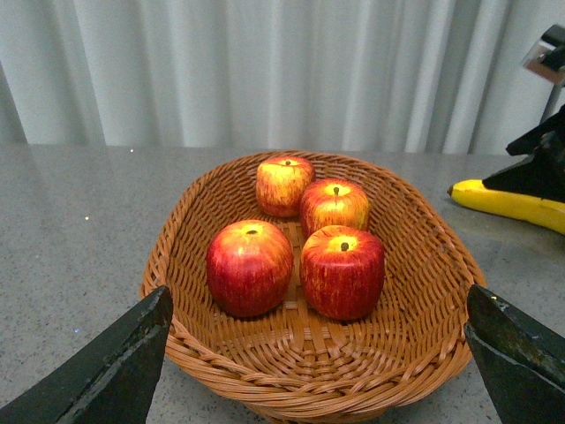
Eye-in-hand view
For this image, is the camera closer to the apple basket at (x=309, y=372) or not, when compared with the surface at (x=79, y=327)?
Yes.

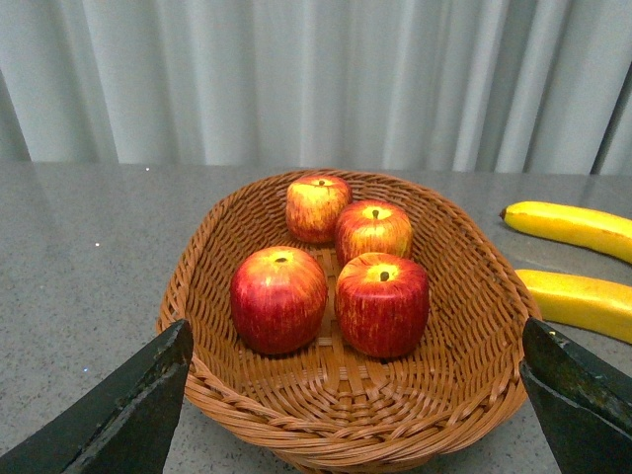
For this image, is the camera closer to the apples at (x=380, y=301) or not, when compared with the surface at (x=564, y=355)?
No.

